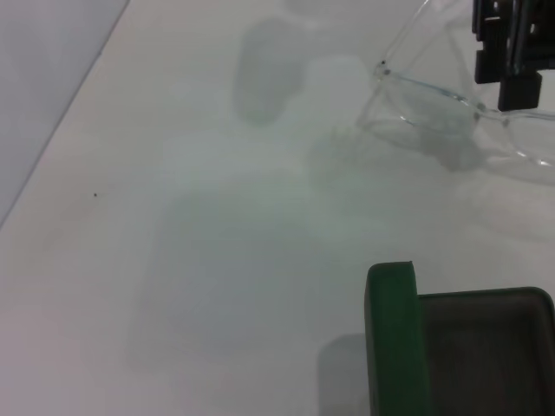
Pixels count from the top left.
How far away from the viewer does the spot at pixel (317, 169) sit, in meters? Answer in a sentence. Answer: From the lens, the spot at pixel (317, 169) is about 0.322m away.
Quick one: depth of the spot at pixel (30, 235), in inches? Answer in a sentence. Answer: From where the picture was taken, the spot at pixel (30, 235) is about 14.3in away.
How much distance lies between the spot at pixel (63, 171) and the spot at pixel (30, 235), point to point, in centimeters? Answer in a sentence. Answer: The vector from the spot at pixel (63, 171) to the spot at pixel (30, 235) has a length of 5.1cm.
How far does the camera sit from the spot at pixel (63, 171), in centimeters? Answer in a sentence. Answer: The range from the camera to the spot at pixel (63, 171) is 38.2cm.
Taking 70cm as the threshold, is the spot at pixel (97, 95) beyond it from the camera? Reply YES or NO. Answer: NO
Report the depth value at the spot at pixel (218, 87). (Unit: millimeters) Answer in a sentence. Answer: Relative to the camera, the spot at pixel (218, 87) sits at a depth of 376mm.
